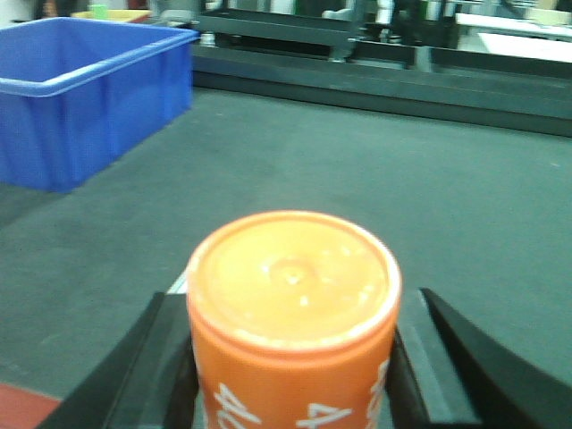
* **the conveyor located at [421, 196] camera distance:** 74.2 cm
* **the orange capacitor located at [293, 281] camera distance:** 9.1 cm
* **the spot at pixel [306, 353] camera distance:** 7.6 cm
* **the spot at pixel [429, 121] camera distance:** 104.5 cm
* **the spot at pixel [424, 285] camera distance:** 54.7 cm
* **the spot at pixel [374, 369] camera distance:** 8.6 cm
